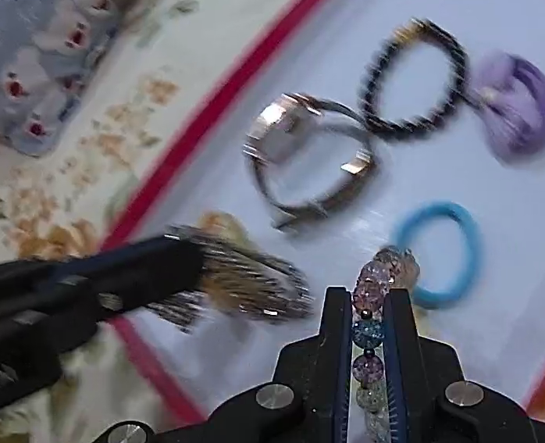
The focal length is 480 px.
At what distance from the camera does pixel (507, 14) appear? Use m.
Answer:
About 0.205m
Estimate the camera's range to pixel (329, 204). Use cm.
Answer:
About 20.5cm
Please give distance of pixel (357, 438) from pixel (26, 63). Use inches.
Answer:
About 21.6in
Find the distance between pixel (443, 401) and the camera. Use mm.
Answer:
About 76mm
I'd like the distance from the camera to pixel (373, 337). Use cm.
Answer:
About 11.6cm
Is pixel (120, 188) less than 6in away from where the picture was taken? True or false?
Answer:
False
